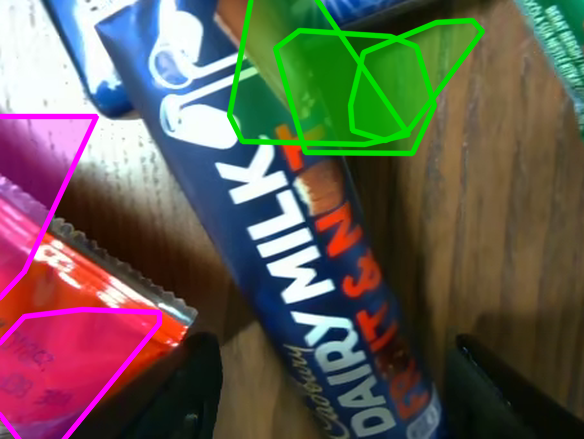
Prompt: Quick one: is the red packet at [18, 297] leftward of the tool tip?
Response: Yes

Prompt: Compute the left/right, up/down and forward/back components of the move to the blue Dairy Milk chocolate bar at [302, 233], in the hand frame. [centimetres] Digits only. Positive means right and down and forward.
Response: [-0.4, -3.5, -0.5]

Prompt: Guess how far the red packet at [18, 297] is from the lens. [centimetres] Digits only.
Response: 8.3

